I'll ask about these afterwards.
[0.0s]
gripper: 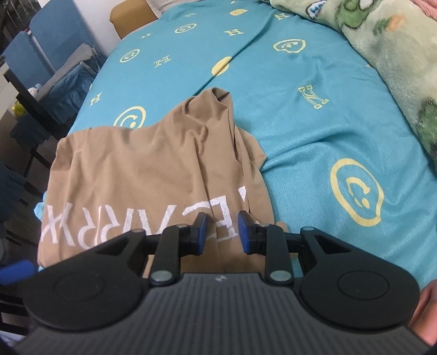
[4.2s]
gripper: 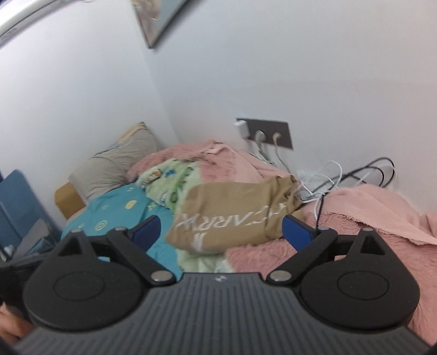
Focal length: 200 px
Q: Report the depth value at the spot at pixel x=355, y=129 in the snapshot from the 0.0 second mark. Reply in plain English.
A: About 20.1 cm from the camera.
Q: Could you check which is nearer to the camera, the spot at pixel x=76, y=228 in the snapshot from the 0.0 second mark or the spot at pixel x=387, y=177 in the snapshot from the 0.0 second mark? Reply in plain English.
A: The spot at pixel x=76, y=228 in the snapshot from the 0.0 second mark, it seems.
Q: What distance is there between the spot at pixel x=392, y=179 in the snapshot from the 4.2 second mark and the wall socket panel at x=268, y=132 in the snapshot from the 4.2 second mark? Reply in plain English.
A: 41.6 cm
